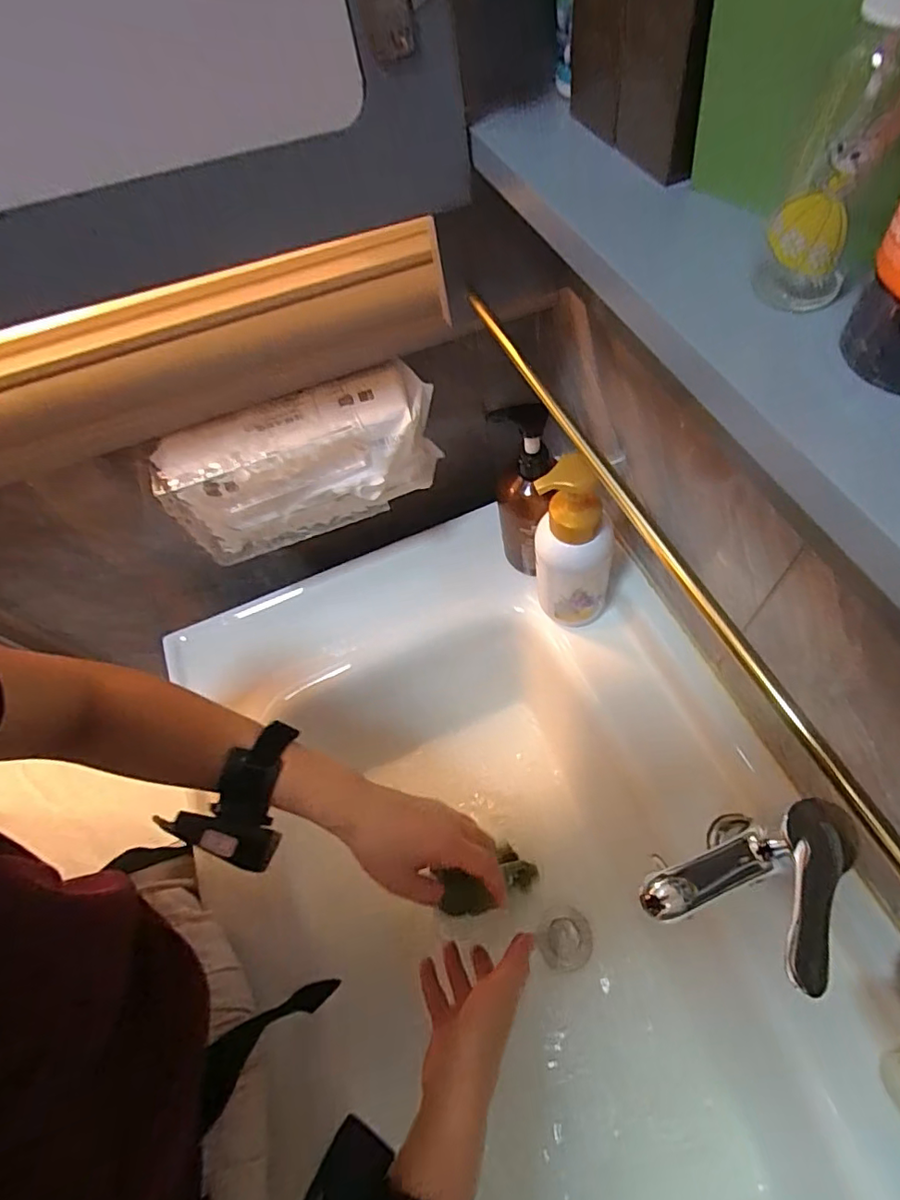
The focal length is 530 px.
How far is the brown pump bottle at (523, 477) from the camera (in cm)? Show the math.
Endpoints: (513, 404), (533, 576)
Physical span ≈ 17.6 cm
Span in pixels = √((533 - 513)² + (576 - 404)²) = 173 px
Depth = focal length · physical span / span in pixels = 530 · 17.6 / 173 = 53.9 cm
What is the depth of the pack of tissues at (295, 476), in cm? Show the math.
Endpoints: (151, 489), (432, 397)
Physical span ≈ 27.5 cm
Span in pixels = √((432 - 151)² + (489 - 397)²) = 296 px
Depth = focal length · physical span / span in pixels = 530 · 27.5 / 296 = 49.2 cm
